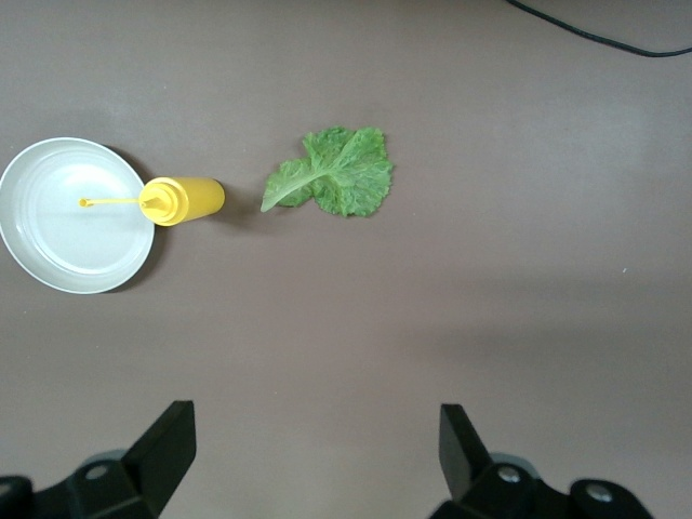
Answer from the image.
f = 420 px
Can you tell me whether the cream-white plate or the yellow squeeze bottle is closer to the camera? The yellow squeeze bottle
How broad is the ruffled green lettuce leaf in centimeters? 14.3 centimeters
